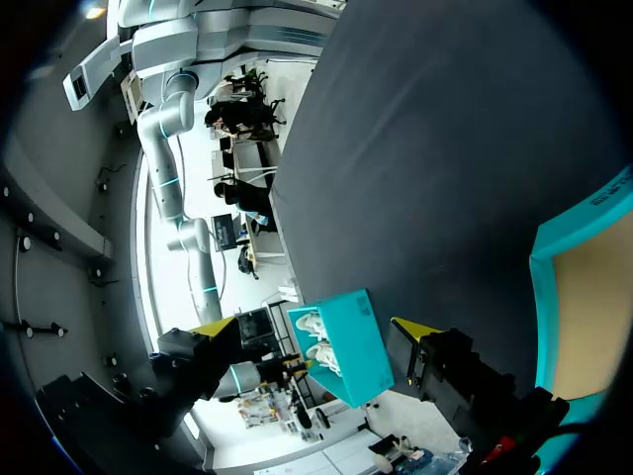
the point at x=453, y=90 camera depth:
19.6 centimeters.
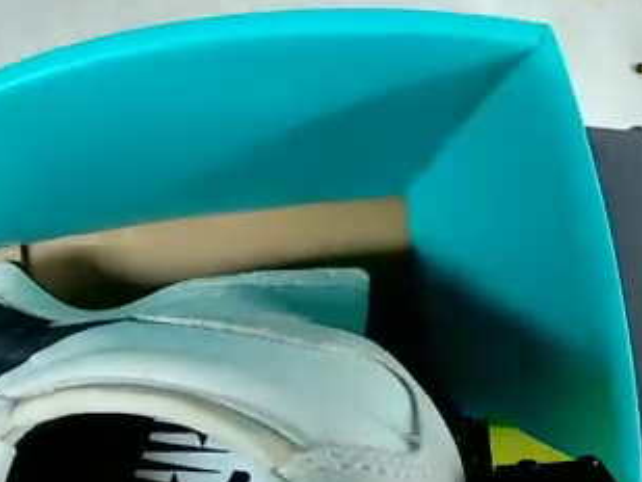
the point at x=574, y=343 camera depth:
9.0 centimeters.
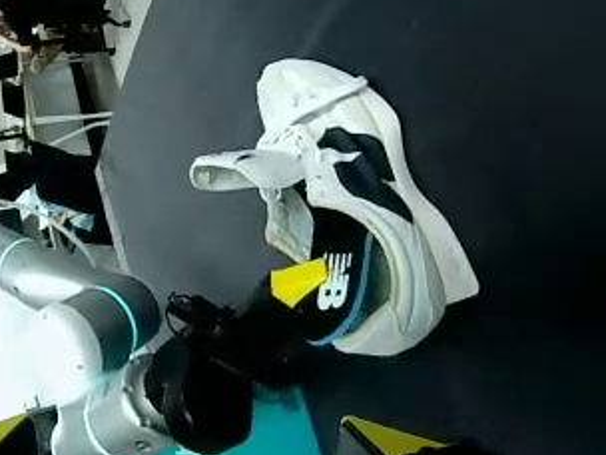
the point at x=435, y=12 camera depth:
30.1 centimeters.
